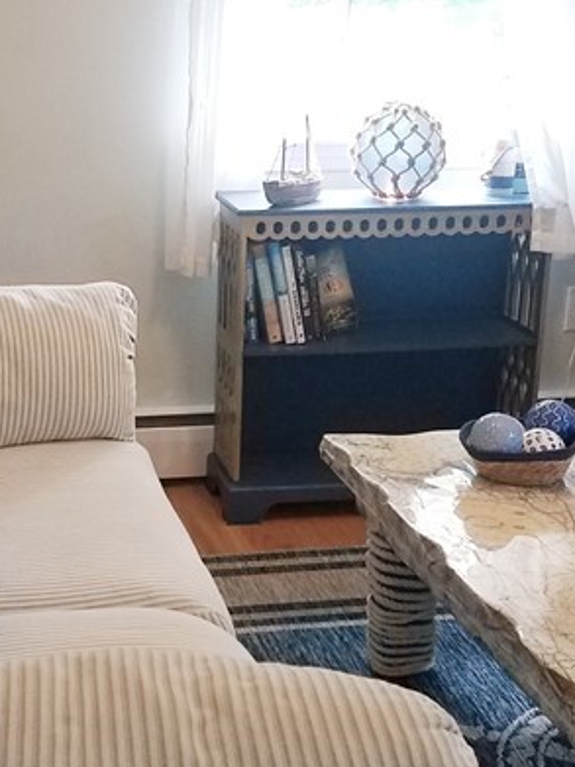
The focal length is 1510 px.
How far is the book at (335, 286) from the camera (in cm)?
347.8
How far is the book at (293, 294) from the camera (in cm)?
350.2
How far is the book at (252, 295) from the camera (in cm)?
351.8
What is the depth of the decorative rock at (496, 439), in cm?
256.5
